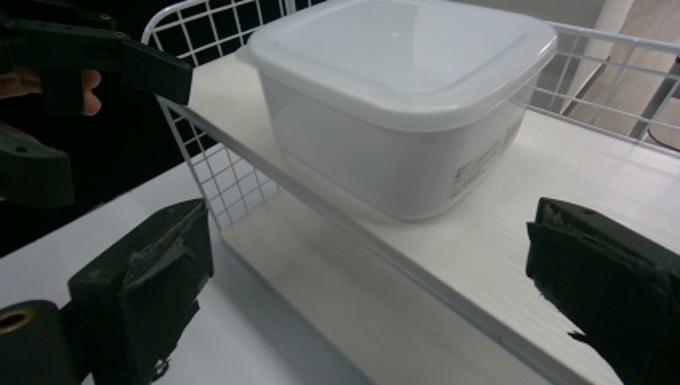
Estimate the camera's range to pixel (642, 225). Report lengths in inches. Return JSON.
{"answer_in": 6.2}

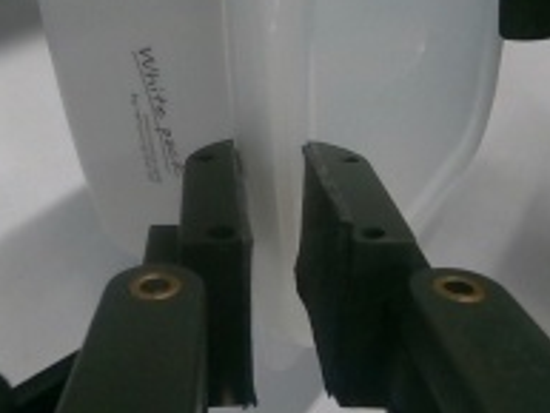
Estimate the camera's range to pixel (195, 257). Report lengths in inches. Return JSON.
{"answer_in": 3.2}

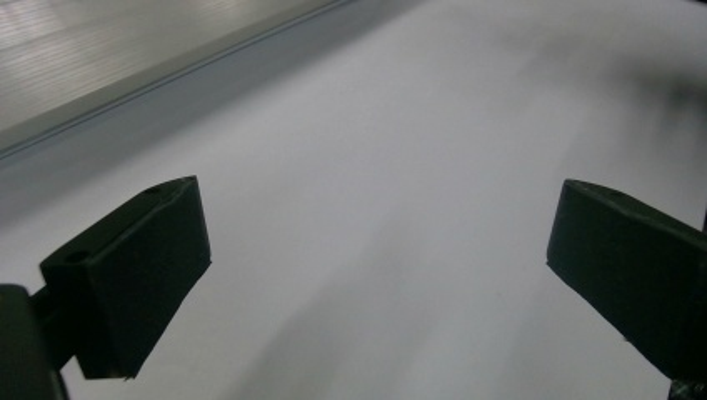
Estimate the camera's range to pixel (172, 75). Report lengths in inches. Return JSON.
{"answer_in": 9.0}

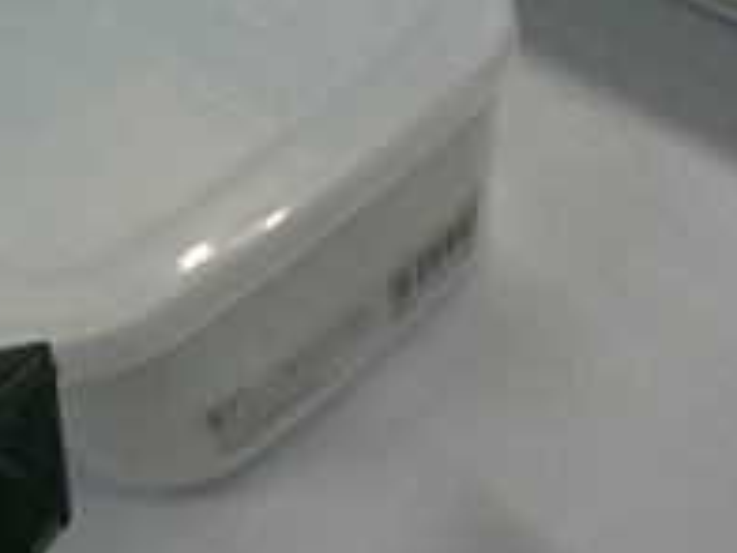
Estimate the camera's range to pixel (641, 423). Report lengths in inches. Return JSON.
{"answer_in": 6.4}

